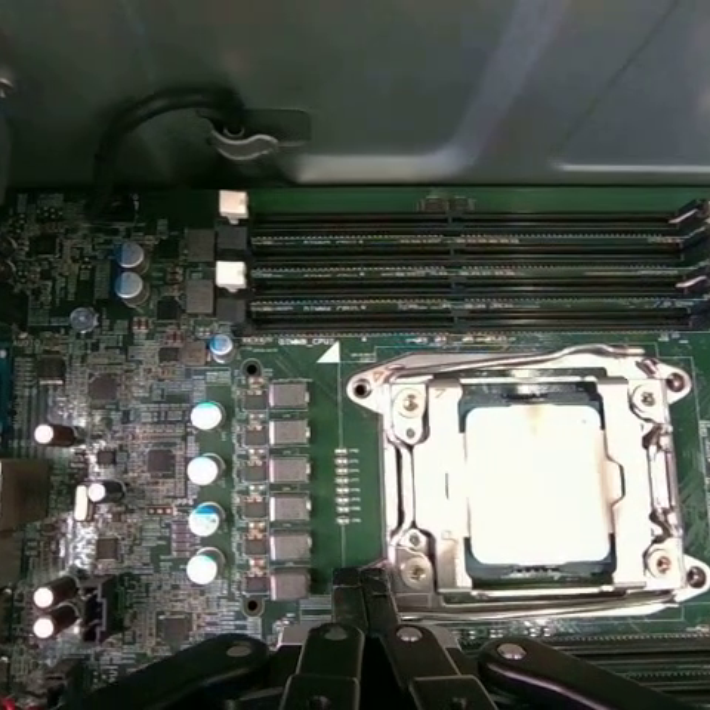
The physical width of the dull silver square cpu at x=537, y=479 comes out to 0.039 m.
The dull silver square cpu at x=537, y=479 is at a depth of 0.161 m.
